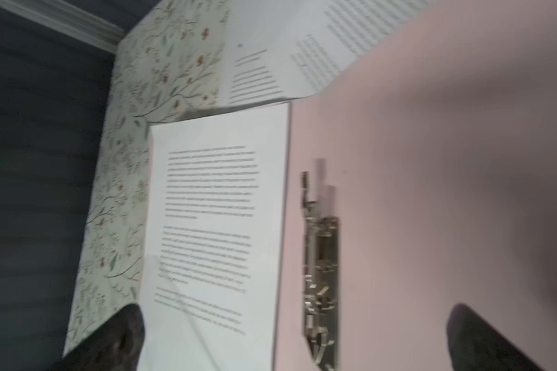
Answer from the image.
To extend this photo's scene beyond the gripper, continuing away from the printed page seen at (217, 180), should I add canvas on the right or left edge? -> right
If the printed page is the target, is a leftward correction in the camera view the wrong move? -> no
